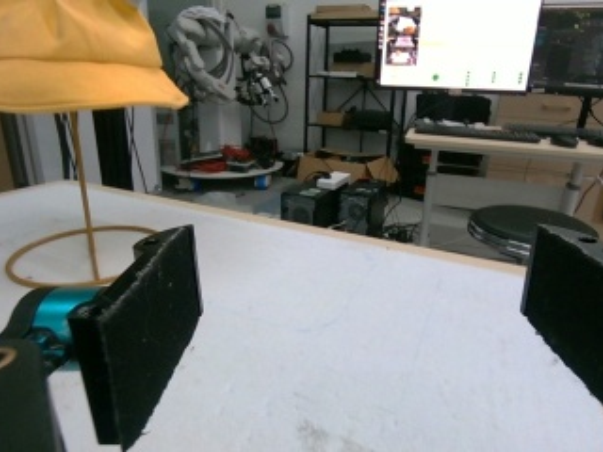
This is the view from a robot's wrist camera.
How far does the camera sit from point (419, 72)? Use centimeters.
Answer:
170 centimetres.
I'd like the distance from the camera to point (483, 110). Use centimeters.
Answer:
259 centimetres.
What's the camera depth reading for point (366, 353)? Use centimeters.
Answer:
31 centimetres.
Which sits closer to the camera, point (453, 238) or point (413, 362), in this frame?
Answer:
Point (413, 362).
Where along the depth axis is point (434, 142), counting from the camera? Use centimeters.
Answer:
140 centimetres.
Give me the range from the camera to point (492, 371). Use centimeters.
Answer:
29 centimetres.
Measure point (483, 110) to point (492, 371), straight line. Use centimeters.
Answer:
266 centimetres.
What's the distance between point (413, 362) and point (434, 142)? Use centimeters.
Answer:
123 centimetres.
